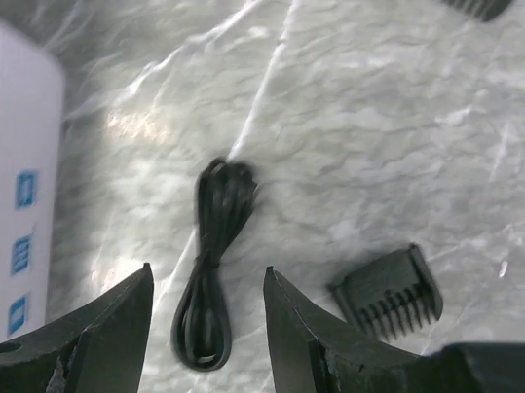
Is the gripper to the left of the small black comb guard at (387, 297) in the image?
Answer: yes
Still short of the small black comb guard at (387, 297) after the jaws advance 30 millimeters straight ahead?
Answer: no
